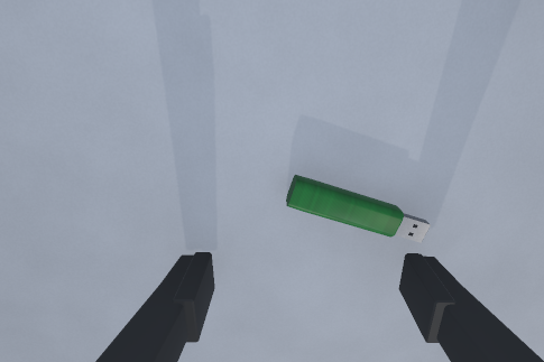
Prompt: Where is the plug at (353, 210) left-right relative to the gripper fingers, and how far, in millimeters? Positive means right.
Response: 16

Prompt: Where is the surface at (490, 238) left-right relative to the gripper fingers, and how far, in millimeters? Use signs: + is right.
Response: 76

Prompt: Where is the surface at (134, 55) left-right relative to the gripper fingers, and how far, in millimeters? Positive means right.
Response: -56

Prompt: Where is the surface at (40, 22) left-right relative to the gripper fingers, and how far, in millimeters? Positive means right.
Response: -82

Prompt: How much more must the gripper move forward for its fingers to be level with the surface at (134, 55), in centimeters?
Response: 0.6

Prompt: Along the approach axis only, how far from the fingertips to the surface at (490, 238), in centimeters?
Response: 1.1

